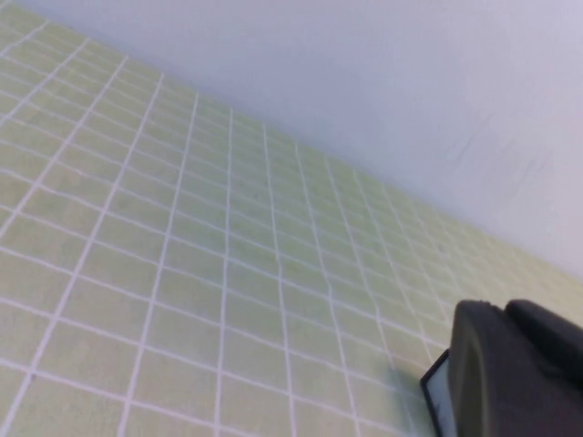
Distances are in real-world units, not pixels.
Going straight from pixel (89, 250) to pixel (15, 161) covers 10.8 cm.
Comparing pixel (493, 15) with the case at (437, 391), the object at greater depth is pixel (493, 15).
The camera is separated from pixel (258, 58) by 76.8 cm.
Pixel (15, 161) appears at a camera distance of 42.0 cm.
